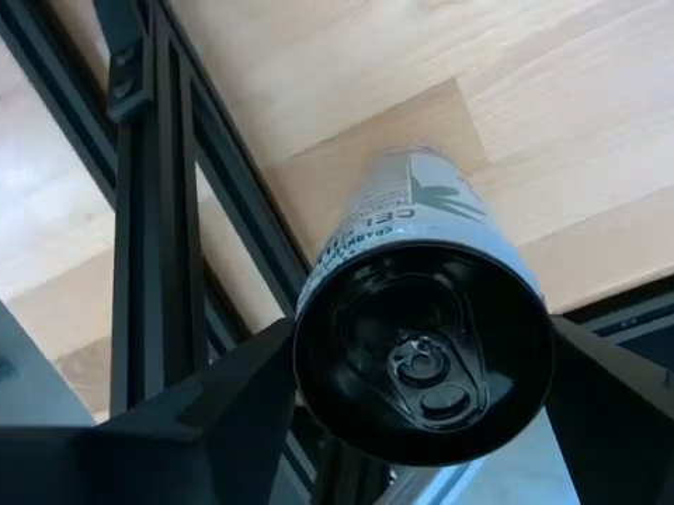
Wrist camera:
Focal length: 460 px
point (96, 330) depth from viewpoint: 303 millimetres
Distance (point (246, 220), point (334, 98)): 77 millimetres
point-to-point distance point (96, 330)–point (59, 251): 55 millimetres
point (246, 220) depth (from camera): 242 millimetres
straight-line distance point (229, 227) to point (570, 46): 195 millimetres
point (59, 251) z distance from camera: 285 millimetres
